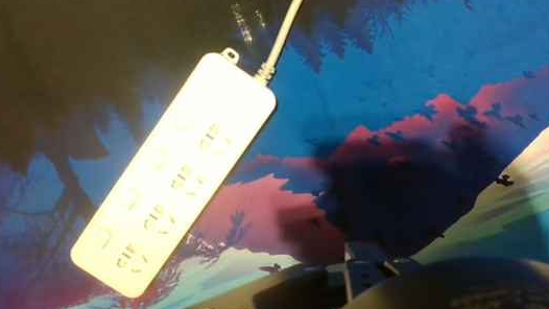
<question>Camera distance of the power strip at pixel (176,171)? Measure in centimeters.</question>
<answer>That's 41.1 centimeters.</answer>
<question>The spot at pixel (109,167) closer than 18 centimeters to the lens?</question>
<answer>No</answer>
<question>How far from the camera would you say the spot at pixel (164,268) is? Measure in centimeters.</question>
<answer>Roughly 44.8 centimeters.</answer>
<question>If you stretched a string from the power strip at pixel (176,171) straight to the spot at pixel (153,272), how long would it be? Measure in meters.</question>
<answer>Roughly 0.098 meters in a straight line.</answer>
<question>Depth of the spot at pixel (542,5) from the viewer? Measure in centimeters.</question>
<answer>The spot at pixel (542,5) sits about 40.1 centimeters away.</answer>
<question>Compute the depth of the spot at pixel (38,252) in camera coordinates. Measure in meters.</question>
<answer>Maybe 0.445 meters.</answer>
